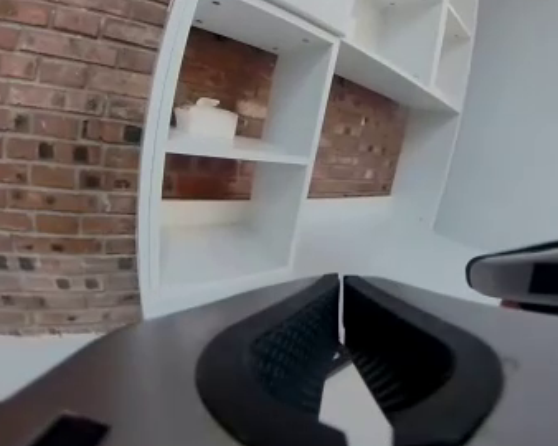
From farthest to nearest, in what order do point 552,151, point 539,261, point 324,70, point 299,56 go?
point 552,151 > point 299,56 > point 324,70 > point 539,261

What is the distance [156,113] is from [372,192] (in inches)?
40.73

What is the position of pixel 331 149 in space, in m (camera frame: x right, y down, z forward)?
(0.193, -0.276, 0.901)

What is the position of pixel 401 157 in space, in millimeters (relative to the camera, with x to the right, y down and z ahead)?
(550, -278, 1000)

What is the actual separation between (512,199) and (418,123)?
1.674 ft

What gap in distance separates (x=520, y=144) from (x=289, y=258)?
942 millimetres

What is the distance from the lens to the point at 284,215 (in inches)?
21.84

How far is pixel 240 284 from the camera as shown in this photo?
1.668 ft

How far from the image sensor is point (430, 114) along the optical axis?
0.845m

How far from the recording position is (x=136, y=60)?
0.489 meters

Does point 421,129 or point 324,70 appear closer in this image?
point 324,70

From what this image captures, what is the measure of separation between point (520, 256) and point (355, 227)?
78.1cm

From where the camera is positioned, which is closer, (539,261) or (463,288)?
(539,261)

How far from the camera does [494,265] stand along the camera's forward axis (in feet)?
0.396

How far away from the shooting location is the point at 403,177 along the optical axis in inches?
39.76

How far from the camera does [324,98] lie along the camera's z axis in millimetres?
424

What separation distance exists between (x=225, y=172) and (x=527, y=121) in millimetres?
1114

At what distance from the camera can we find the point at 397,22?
1.977ft

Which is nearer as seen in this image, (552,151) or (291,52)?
(291,52)

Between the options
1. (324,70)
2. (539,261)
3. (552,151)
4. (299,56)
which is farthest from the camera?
(552,151)

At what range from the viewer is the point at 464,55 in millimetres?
650

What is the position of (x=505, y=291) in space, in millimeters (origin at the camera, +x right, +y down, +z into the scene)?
(130, 51, 115)

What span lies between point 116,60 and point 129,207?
1.186 feet
